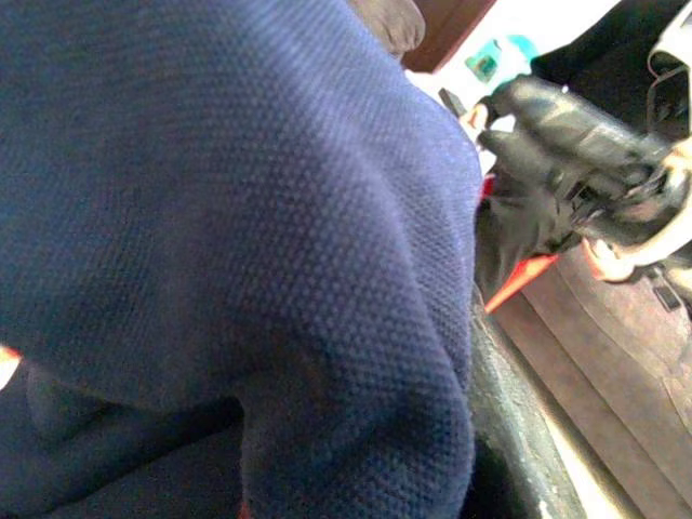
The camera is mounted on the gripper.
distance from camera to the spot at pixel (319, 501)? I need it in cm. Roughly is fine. Looks like 5 cm.
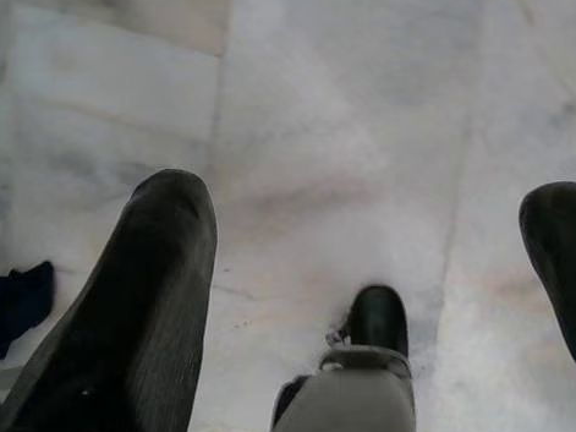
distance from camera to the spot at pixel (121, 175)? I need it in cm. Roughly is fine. Looks like 66 cm.
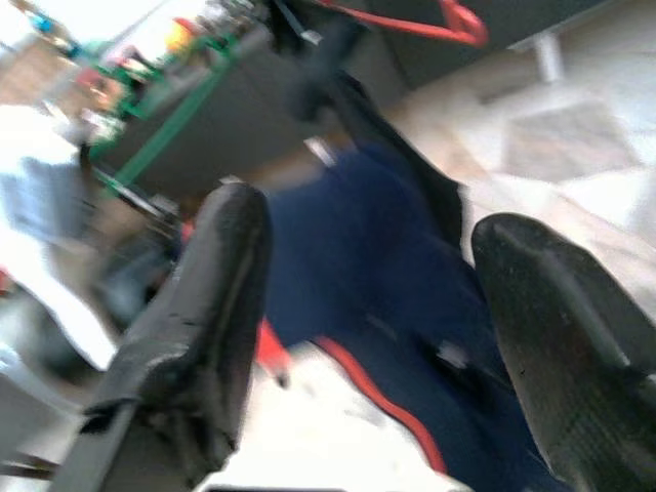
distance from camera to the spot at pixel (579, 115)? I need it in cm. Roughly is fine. Looks like 99 cm.
